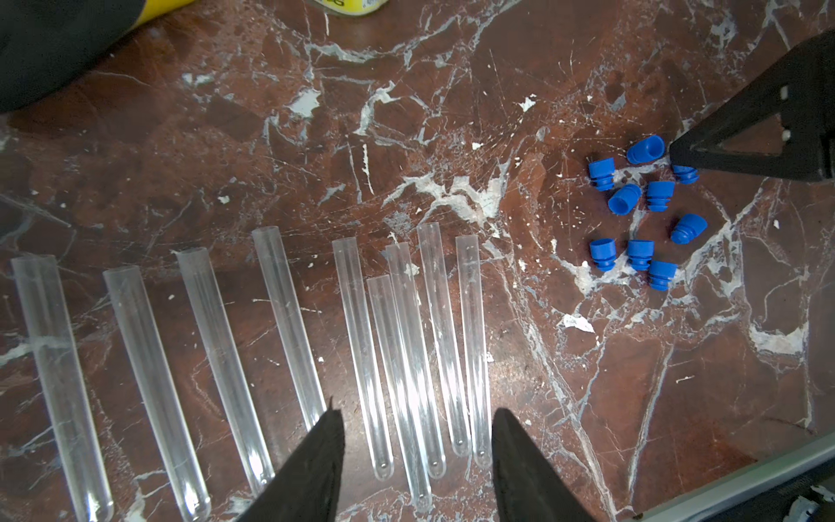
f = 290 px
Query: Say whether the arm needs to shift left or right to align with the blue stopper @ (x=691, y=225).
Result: Right, that's it.
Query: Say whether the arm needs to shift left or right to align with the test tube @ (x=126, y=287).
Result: Left, that's it.
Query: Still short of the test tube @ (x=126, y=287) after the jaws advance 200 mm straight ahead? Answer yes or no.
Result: No.
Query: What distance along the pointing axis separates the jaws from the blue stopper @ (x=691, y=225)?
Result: Approximately 14.7 cm.
